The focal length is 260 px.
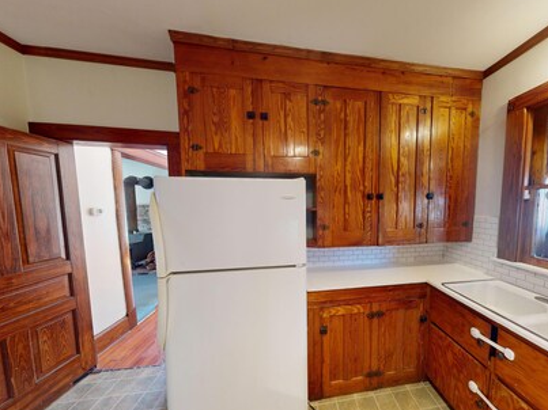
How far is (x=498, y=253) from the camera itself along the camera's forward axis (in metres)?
1.55

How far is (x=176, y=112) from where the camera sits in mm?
2227

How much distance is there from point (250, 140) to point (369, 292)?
4.22 feet

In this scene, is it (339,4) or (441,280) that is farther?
(441,280)

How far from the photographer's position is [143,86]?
2.21 m

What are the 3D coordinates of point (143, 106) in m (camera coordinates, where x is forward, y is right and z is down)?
(2.21, -0.93, -0.74)

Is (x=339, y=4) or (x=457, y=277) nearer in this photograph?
(x=339, y=4)

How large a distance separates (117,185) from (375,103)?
8.98 ft

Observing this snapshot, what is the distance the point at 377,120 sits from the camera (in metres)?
1.75

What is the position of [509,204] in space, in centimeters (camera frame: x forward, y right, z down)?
(147, 162, -1)

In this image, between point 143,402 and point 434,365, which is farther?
point 143,402

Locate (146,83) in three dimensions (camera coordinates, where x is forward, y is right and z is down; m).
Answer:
(2.21, -0.90, -0.91)

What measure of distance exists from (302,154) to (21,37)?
197 centimetres

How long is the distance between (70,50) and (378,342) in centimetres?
299

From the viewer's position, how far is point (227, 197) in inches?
52.1

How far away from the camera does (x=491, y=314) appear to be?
109 cm

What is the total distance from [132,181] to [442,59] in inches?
214

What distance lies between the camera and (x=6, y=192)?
6.08ft

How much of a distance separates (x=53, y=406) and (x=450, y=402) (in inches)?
105

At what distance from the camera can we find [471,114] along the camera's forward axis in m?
1.77

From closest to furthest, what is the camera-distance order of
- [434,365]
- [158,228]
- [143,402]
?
[158,228], [434,365], [143,402]

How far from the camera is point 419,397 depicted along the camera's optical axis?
1.57m

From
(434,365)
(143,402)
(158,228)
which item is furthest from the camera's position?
(143,402)
